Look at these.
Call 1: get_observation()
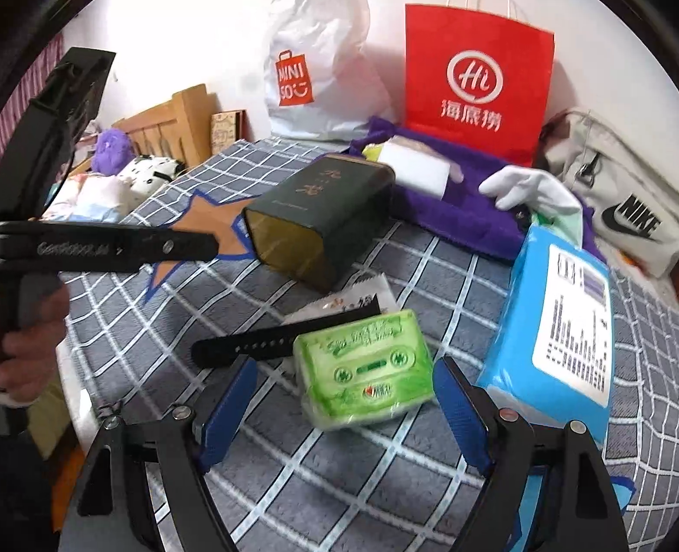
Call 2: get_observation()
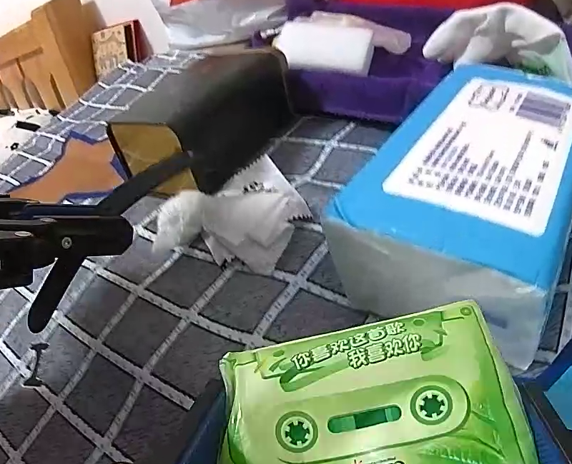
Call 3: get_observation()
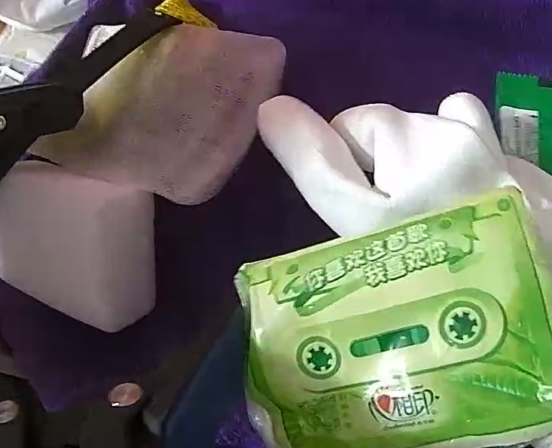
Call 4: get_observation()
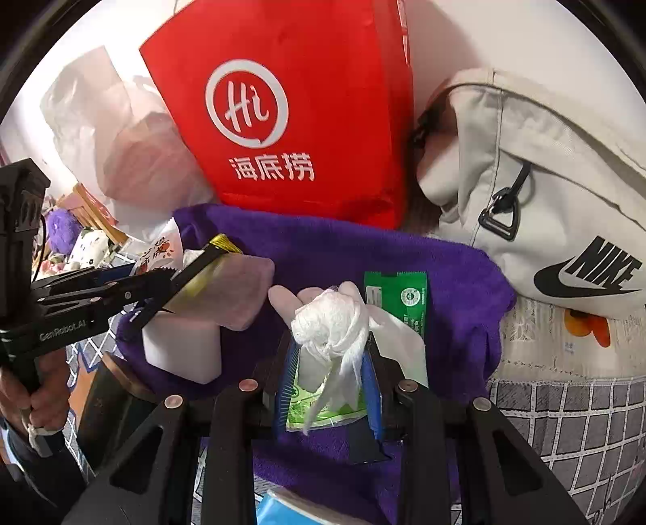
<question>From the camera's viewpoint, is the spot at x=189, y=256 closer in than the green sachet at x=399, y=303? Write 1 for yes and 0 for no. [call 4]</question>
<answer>0</answer>
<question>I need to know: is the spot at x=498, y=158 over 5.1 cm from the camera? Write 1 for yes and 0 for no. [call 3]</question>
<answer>1</answer>
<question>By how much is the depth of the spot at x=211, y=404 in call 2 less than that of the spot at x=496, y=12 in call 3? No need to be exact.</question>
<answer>4 cm</answer>
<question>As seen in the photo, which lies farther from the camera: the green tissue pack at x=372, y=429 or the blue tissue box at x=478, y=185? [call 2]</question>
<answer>the blue tissue box</answer>
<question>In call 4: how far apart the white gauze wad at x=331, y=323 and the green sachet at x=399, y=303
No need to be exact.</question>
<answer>11 cm</answer>
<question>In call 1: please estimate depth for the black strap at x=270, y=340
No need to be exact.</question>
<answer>16 cm</answer>
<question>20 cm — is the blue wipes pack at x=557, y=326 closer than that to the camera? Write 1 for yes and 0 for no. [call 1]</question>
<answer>1</answer>
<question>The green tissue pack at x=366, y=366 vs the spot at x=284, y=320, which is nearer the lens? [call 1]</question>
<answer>the green tissue pack at x=366, y=366</answer>
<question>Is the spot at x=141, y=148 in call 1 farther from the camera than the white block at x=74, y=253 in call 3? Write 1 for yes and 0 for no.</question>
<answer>1</answer>
